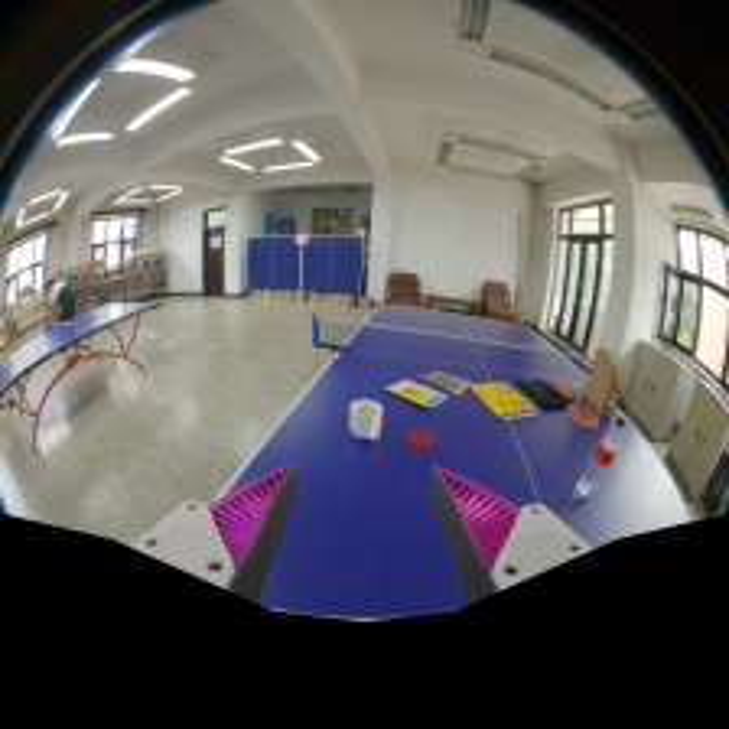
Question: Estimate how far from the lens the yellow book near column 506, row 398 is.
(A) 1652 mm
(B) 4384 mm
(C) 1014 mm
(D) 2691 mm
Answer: C

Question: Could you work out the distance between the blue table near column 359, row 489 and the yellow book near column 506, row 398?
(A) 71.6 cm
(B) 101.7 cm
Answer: A

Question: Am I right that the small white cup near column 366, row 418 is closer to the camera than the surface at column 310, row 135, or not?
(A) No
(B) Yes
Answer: B

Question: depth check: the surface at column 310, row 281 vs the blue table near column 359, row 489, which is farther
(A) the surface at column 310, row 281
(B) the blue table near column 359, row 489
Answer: A

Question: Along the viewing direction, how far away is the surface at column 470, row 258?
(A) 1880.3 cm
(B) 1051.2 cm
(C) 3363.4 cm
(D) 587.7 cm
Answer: D

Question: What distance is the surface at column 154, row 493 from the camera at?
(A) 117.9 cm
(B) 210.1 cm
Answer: A

